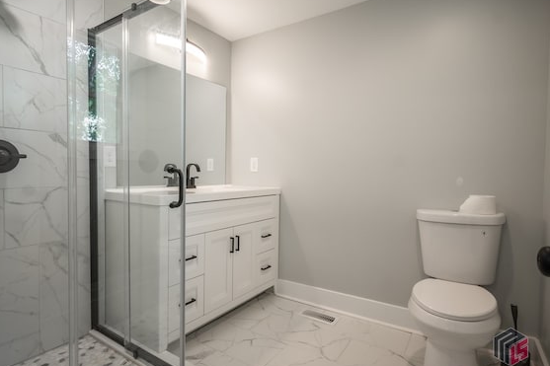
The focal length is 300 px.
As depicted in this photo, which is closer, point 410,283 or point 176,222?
point 176,222

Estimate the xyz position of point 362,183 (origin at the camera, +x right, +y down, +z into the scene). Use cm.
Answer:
(62, 1, 214)

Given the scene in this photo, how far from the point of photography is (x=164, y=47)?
1.57 meters

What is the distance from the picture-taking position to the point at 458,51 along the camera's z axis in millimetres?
1841

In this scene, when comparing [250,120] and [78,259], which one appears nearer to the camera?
[78,259]

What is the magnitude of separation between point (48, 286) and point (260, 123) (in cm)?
181

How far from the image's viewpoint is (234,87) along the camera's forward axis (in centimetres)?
267

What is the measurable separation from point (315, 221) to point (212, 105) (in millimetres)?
1317

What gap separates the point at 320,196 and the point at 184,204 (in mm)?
1197

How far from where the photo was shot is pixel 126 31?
1591 millimetres

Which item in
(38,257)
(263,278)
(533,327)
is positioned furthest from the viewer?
(263,278)

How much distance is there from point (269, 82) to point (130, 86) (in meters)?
1.22

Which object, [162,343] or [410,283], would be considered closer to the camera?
[162,343]

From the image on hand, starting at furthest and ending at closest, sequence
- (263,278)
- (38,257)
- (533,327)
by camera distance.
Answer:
(263,278) → (533,327) → (38,257)

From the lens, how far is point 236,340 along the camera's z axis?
180 centimetres

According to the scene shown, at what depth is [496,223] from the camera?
1656mm

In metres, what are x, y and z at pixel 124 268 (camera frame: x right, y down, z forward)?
(-0.82, 0.47, 1.57)

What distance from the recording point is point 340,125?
2.21 meters

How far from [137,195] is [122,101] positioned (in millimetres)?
527

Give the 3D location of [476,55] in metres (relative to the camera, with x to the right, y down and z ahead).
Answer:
(1.17, -0.75, 1.80)

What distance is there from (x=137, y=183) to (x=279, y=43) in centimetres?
164

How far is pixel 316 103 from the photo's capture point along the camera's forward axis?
2292mm

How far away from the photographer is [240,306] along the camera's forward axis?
2242 mm
